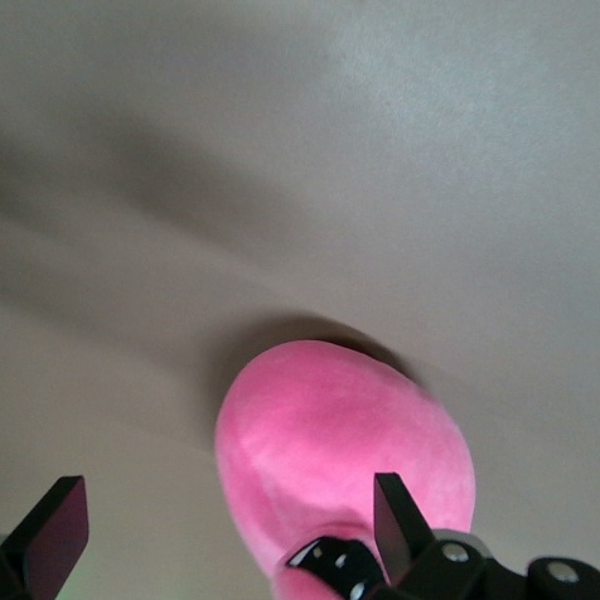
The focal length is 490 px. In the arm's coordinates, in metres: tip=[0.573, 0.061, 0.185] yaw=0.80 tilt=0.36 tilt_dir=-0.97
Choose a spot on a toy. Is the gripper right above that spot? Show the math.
Toy: pixel (343, 441)
Spot straight below the gripper: (263, 271)
Error right in the image ≈ 0.049 m
Error up in the image ≈ -0.054 m
Image right, in the arm's axes = (cos(yaw), sin(yaw)) = (cos(0.80), sin(0.80)) = (0.697, 0.717)
Image up, in the arm's axes = (-sin(yaw), cos(yaw)) = (-0.717, 0.697)
Move = error right * image right + error up * image up = 0.049 * (0.697, 0.717) + (-0.054) * (-0.717, 0.697) = (0.073, -0.003) m
New position = tip + move = (0.573, 0.061) + (0.073, -0.003) = (0.646, 0.058) m
Length of the move = sqrt(0.073^2 + (-0.003)^2) = 0.073 m
Lined up (within 0.02 m)? 0.073 >= 0.02, so no
